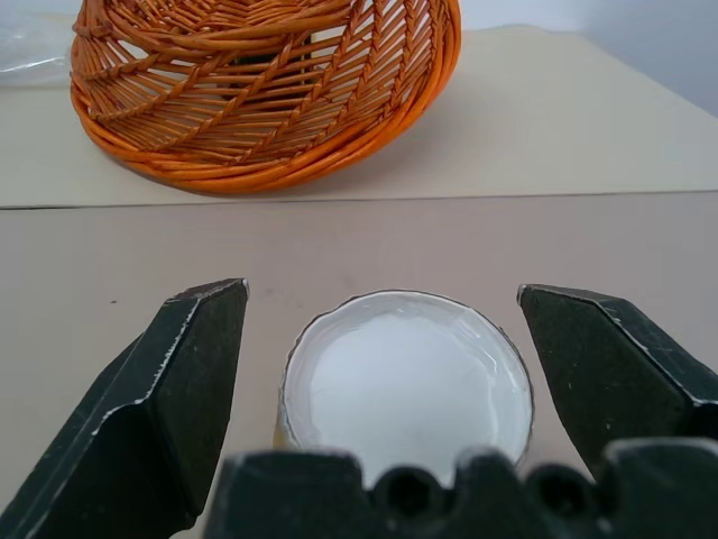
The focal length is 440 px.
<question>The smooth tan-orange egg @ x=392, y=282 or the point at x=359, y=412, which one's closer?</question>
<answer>There isn't a smooth tan-orange egg in this view.</answer>
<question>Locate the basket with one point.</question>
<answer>x=265, y=85</answer>
